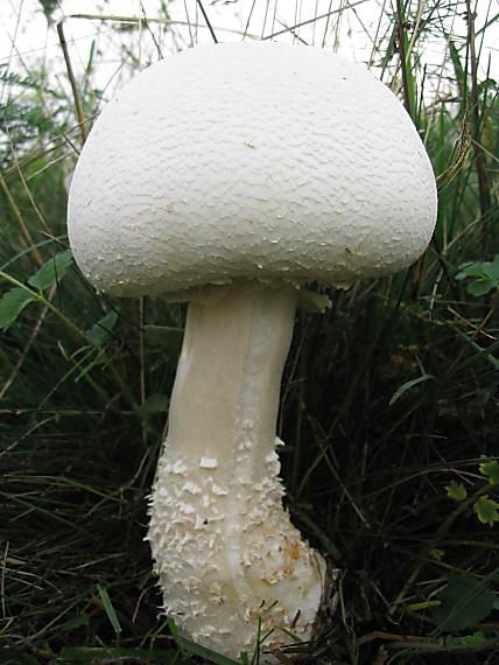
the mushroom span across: 10.0 cm
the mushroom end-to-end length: 18.5 cm
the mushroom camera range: 29.4 cm
